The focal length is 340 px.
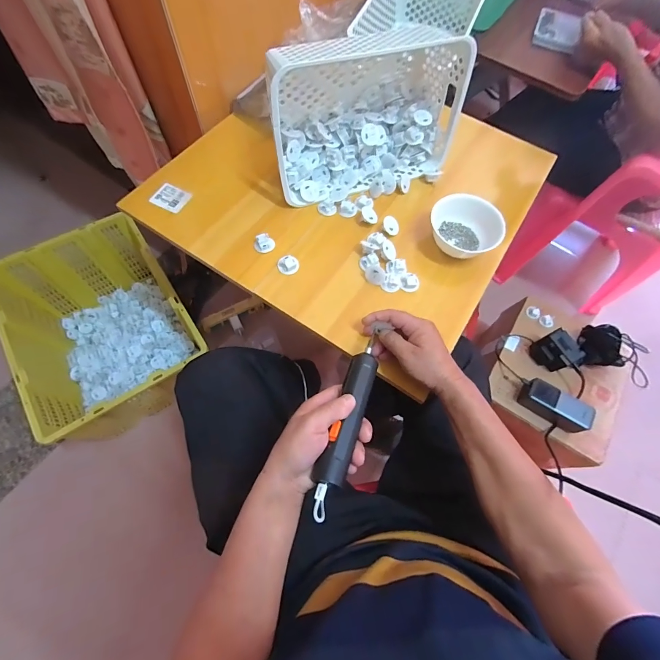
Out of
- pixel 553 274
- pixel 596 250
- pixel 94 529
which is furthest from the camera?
pixel 553 274

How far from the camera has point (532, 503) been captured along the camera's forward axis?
1.120ft

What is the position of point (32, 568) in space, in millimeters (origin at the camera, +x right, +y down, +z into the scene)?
(-708, 568, 797)

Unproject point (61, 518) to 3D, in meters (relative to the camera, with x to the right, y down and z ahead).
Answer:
(-0.659, 0.463, 0.823)

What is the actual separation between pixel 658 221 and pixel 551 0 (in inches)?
24.92

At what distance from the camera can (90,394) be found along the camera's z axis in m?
0.820

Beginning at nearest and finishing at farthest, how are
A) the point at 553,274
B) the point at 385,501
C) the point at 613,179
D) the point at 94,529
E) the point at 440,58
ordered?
the point at 385,501, the point at 440,58, the point at 613,179, the point at 94,529, the point at 553,274

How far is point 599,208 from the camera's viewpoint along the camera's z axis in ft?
2.680

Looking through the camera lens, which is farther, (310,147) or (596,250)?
(596,250)

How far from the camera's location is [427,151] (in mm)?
614

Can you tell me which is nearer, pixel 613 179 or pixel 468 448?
pixel 468 448

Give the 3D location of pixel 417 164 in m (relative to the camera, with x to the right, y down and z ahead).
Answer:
(0.164, -0.310, 0.627)

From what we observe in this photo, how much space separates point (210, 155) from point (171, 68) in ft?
0.464

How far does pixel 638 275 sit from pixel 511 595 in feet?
3.200

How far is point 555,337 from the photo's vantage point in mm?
719

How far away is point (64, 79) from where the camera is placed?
62.5cm

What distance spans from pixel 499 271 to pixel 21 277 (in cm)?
137.1

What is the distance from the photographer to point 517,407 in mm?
740

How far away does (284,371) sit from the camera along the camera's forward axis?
0.660 m

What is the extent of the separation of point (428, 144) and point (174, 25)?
0.447 metres

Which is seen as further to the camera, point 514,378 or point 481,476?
point 514,378

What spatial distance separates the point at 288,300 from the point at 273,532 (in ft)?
1.011

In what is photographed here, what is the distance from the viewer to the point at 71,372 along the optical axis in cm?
84.2
